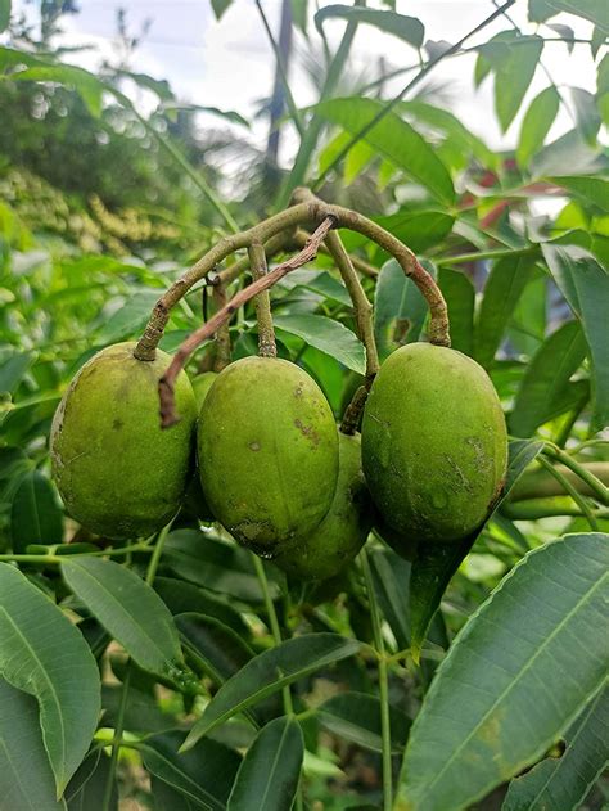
Based on the photo, the length of the plant stem at pixel x=262, y=302 is estimated at 1.6 inches.
Based on the photo, the length of the fruit cluster at pixel x=283, y=455 is estimated at 6.1 inches.
The estimated width of the green fruit at pixel x=434, y=444 is 2.0 inches.
Measured across, the plant stem at pixel x=262, y=302 comes to 0.2 inches.
The estimated distance from the leaf at pixel x=452, y=554 to the plant stem at pixel x=262, y=302 is 4.5 inches.
Of the leaf at pixel x=452, y=554 and the brown branch at pixel x=228, y=312, the camera is closer to the brown branch.
